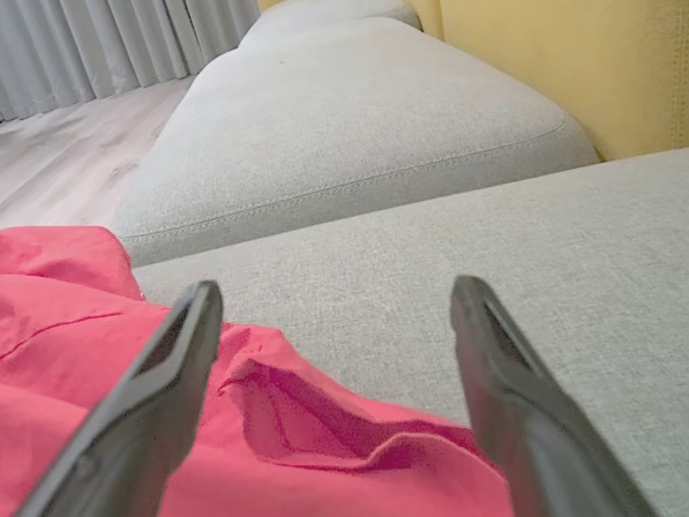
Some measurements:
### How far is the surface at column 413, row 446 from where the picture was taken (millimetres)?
172

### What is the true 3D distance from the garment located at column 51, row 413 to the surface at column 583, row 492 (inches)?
7.6

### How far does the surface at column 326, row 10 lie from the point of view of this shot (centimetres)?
184.5

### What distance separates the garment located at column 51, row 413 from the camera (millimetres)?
204

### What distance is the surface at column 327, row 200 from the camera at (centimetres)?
58.1

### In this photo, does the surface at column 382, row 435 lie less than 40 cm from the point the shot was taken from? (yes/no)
Yes.

